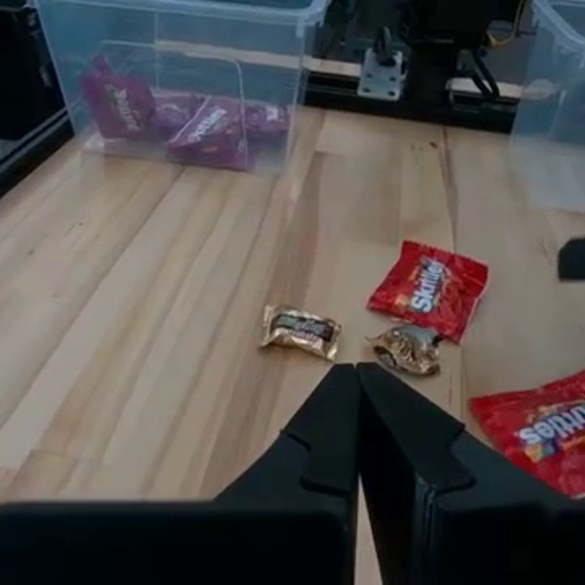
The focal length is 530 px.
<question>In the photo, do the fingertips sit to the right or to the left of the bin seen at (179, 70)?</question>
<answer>right</answer>
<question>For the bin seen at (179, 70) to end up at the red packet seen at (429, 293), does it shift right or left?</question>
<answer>right</answer>
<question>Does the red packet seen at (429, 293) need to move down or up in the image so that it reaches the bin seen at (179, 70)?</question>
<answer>up</answer>
